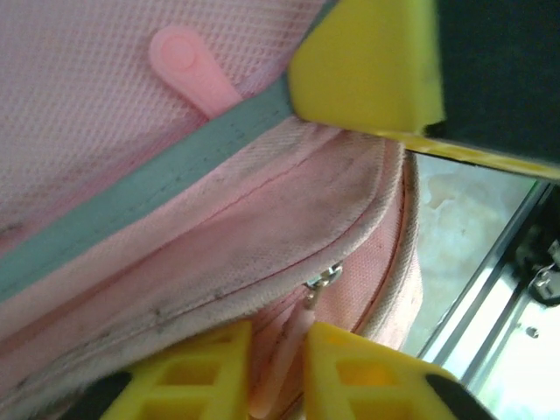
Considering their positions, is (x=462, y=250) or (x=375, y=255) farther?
(x=462, y=250)

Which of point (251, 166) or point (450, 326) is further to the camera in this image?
point (450, 326)

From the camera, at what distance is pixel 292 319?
0.087 metres

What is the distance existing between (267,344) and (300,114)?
0.058 m

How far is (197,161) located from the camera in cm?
7.8

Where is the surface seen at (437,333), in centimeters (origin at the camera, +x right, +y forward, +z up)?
(13.0, 27.2, -9.6)

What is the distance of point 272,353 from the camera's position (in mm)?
87

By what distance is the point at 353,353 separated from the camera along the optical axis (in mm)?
72

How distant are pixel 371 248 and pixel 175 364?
62mm

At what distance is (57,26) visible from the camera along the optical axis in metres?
0.071

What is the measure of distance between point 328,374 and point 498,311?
12.02 inches

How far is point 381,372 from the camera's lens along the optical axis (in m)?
0.071

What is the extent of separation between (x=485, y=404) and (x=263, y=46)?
1.066ft

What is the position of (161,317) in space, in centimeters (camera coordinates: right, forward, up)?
(-2.4, 7.2, -2.2)

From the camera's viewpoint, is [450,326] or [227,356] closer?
[227,356]

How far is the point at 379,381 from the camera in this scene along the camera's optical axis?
72mm

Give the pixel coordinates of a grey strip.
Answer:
[132, 201]

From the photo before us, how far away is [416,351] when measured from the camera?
261 mm
